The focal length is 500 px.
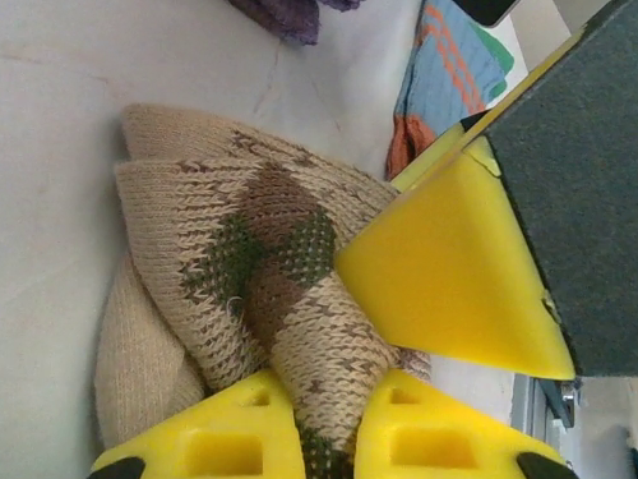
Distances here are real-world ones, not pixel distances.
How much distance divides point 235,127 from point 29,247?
0.134 ft

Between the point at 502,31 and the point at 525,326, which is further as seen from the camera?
the point at 502,31

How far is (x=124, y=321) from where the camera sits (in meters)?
0.088

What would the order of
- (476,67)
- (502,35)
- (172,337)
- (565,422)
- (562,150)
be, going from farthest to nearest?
1. (502,35)
2. (565,422)
3. (476,67)
4. (172,337)
5. (562,150)

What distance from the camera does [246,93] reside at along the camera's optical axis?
5.22 inches

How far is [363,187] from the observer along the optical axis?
0.331ft

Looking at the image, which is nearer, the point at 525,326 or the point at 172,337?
the point at 525,326

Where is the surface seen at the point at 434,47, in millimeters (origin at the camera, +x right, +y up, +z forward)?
(57, 95, 243)

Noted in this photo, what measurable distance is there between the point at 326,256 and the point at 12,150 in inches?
2.15

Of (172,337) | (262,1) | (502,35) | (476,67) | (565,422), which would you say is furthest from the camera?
(502,35)

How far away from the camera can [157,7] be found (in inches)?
4.36

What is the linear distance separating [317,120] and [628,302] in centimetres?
11.2

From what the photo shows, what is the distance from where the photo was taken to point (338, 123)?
6.78 inches

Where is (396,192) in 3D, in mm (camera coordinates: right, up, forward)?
(17, 10, 108)

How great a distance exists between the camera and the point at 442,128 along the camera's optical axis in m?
0.227

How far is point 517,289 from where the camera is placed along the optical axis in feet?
0.225

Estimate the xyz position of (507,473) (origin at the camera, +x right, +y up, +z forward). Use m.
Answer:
(0.022, -0.027, 0.060)

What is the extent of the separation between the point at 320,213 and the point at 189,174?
2.4 centimetres

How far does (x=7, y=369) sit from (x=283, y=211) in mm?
50

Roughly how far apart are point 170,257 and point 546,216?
0.196 feet

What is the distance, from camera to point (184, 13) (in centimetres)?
11.7

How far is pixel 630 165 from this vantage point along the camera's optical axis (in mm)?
66

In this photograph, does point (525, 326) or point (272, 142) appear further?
point (272, 142)
